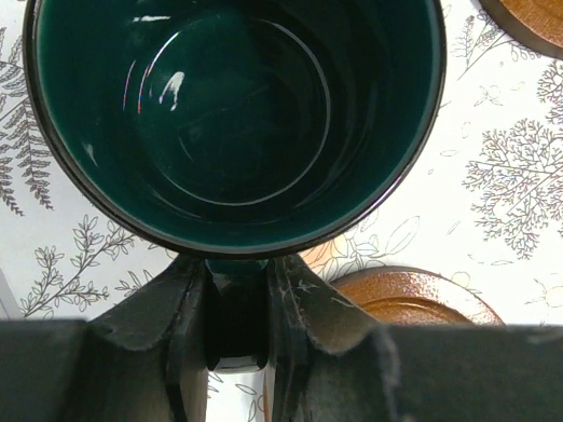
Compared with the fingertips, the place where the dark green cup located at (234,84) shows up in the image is higher.
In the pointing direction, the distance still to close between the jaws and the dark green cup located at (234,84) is 38 mm.
